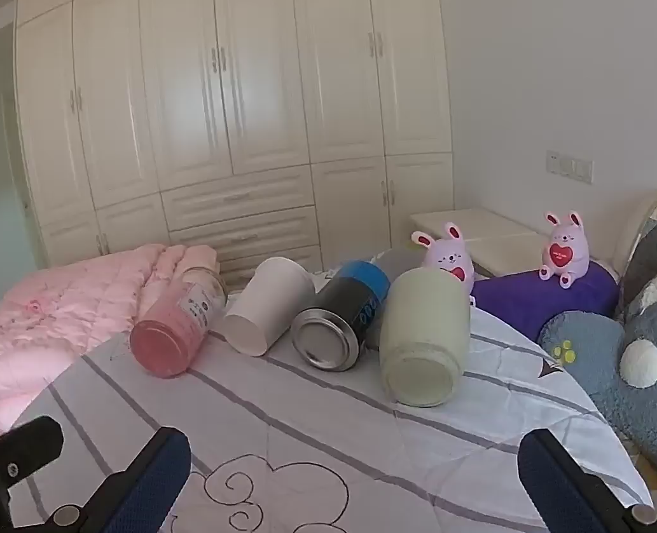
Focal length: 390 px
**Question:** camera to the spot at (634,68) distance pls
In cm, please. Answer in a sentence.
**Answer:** Relative to the camera, the spot at (634,68) sits at a depth of 77.5 centimetres.

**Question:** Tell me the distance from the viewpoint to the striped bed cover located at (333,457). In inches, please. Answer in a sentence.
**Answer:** From the viewpoint of this photo, the striped bed cover located at (333,457) is 9.4 inches away.

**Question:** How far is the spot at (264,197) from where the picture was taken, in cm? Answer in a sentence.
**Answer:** The z-distance from the camera to the spot at (264,197) is 199.4 centimetres.

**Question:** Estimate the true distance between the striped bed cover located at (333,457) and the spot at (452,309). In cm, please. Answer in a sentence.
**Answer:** The direct distance between the striped bed cover located at (333,457) and the spot at (452,309) works out to 14.5 centimetres.

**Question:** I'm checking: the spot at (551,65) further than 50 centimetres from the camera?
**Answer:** Yes

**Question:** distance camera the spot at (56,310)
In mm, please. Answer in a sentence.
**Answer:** From the lens, the spot at (56,310) is about 1008 millimetres away.

